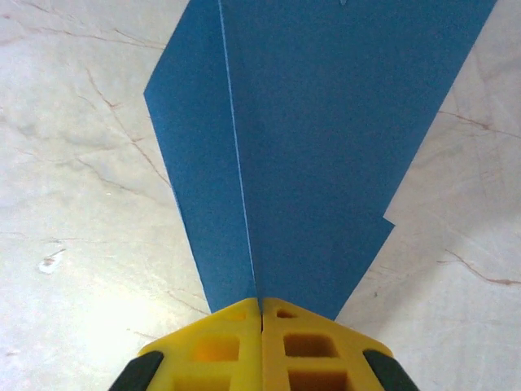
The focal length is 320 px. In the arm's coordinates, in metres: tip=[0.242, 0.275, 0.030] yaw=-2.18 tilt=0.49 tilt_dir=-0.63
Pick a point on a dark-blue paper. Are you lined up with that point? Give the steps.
Dark-blue paper: at (294, 109)
Where the gripper would land: (261, 299)
Error right in the picture ≈ 0.012 m
Error up in the picture ≈ 0.065 m
Picture right, in the arm's axes = (cos(yaw), sin(yaw)) = (cos(-2.18), sin(-2.18)) = (-0.572, -0.820)
Picture up, in the arm's axes = (-sin(yaw), cos(yaw)) = (0.820, -0.572)
Move = error right × picture right + error up × picture up = 0.012 × (-0.572, -0.820) + 0.065 × (0.820, -0.572) = (0.046, -0.047) m
Target = tip + move = (0.242, 0.275) + (0.046, -0.047) = (0.288, 0.228) m
Distance to move = √(0.046² + (-0.047)²) = 0.066 m
Lined up (within 0.02 m)? 0.066 ≥ 0.02, so no
